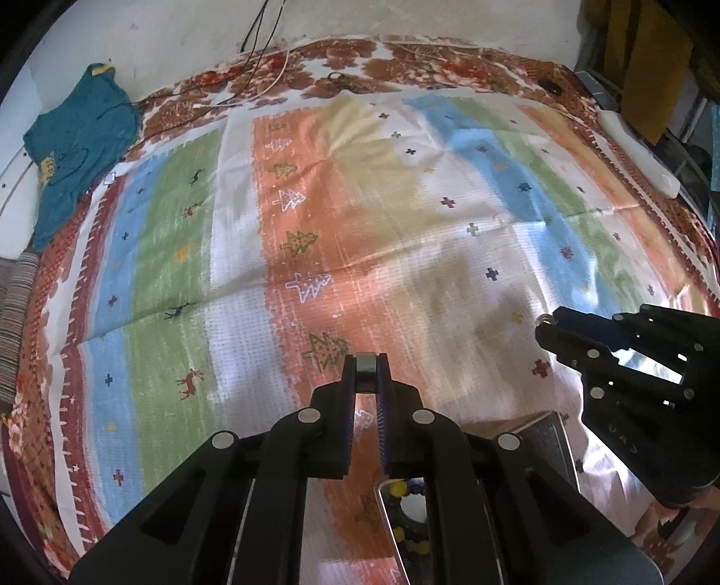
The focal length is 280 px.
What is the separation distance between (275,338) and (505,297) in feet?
0.78

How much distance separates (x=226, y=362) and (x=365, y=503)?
172mm

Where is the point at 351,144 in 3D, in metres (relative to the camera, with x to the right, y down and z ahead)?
(-0.020, -0.236, 0.382)

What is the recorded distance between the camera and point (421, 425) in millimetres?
76

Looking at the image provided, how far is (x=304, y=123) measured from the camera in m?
0.41

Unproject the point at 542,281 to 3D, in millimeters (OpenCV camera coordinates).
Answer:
(210, -18, 278)

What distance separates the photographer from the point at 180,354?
22.4 centimetres

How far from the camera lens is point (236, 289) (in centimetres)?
25.4

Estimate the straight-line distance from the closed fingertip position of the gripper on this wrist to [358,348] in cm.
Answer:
11.5

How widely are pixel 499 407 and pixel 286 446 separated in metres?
0.22

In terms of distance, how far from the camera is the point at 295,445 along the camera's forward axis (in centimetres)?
6.6

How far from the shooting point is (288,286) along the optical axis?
10.01 inches

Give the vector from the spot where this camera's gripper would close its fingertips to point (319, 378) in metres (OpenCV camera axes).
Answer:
(-0.039, 0.035, 0.097)

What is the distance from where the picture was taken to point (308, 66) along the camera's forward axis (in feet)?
1.74

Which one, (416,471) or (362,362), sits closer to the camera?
(416,471)

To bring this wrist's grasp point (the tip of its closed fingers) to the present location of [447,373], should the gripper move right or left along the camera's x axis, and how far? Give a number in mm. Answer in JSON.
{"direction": "right", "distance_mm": 75}

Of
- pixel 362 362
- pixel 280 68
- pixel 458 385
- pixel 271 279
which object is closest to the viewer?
pixel 362 362

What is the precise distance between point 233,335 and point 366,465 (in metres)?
0.16

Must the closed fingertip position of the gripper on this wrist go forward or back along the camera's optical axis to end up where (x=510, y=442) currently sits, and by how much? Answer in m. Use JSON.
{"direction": "back", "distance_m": 0.066}

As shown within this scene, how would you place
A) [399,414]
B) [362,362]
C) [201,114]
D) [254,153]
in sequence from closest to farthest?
1. [399,414]
2. [362,362]
3. [254,153]
4. [201,114]

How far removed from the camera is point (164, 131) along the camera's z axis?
442mm

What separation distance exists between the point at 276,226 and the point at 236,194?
0.09m

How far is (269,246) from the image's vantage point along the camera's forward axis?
293 mm

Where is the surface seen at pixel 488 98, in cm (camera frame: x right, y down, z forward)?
(31.9, -51.4, 52.7)

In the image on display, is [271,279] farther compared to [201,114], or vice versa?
[201,114]

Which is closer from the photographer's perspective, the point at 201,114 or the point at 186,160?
the point at 186,160

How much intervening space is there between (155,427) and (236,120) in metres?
0.54
